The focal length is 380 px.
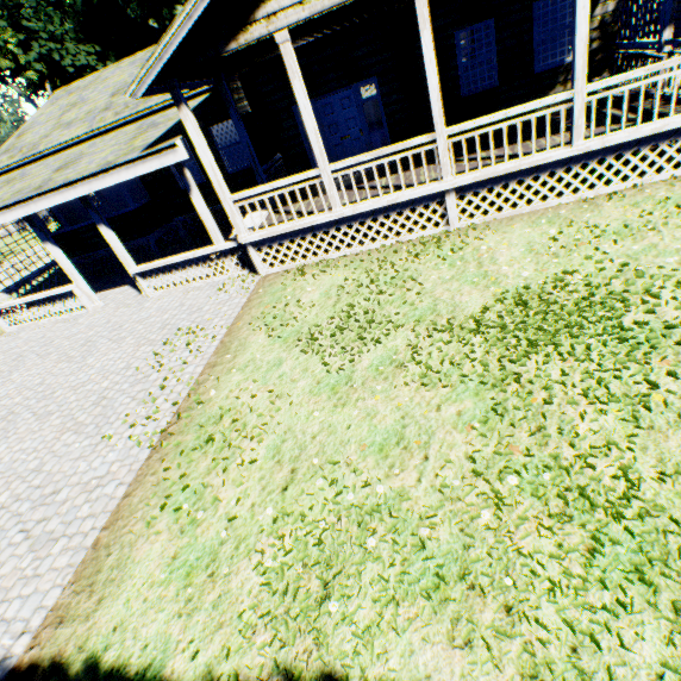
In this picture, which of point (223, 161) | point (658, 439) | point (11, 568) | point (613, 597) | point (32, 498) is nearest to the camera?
point (613, 597)

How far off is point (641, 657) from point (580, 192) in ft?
26.7

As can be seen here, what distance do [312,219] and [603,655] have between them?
845 cm

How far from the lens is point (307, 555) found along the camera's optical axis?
12.2 ft

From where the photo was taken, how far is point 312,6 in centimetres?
664

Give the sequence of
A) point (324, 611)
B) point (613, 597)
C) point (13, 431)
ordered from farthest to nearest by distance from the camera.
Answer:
point (13, 431) > point (324, 611) > point (613, 597)

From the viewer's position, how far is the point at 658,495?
3172 mm

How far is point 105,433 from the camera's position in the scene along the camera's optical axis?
21.2ft

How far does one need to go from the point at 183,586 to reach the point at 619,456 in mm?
4396

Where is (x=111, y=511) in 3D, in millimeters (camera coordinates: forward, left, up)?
(5005, 2970, -2214)

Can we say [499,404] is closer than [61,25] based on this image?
Yes

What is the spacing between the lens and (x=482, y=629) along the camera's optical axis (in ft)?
9.36

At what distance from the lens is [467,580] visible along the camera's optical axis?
3.13 metres

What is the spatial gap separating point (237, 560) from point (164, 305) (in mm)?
8326

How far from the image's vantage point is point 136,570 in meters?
4.19

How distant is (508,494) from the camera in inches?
141

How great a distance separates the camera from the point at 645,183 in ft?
25.0

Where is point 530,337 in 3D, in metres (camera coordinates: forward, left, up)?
(5.15, -2.59, 0.04)

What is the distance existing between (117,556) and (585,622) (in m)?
4.64

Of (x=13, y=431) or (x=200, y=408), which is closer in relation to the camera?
(x=200, y=408)

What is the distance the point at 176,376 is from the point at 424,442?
5007 mm

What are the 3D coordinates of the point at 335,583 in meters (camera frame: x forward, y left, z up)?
(3.44, 0.05, -2.18)

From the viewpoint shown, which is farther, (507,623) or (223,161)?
(223,161)
